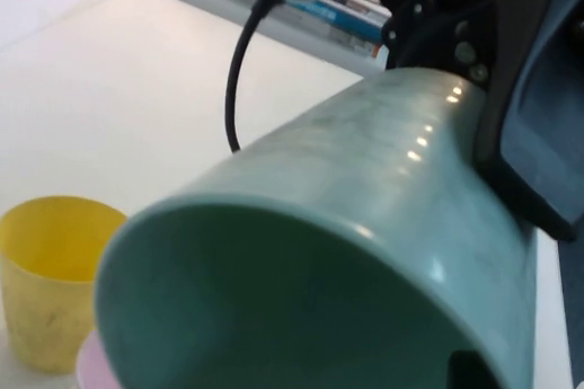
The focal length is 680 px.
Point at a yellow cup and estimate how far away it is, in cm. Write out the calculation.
Location: (56, 236)
Edge pixels: (20, 359), (70, 196)
Size in the image = √((70 − 20)² + (359 − 196)²) = 170 px
Physical size ≈ 10.7 cm
Distance from the camera = focal length × physical size ÷ size in the image = 680 × 10.7 ÷ 170 = 42.8 cm
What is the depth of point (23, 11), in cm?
75.2
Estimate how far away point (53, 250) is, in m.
0.45
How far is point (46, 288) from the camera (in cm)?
38.2
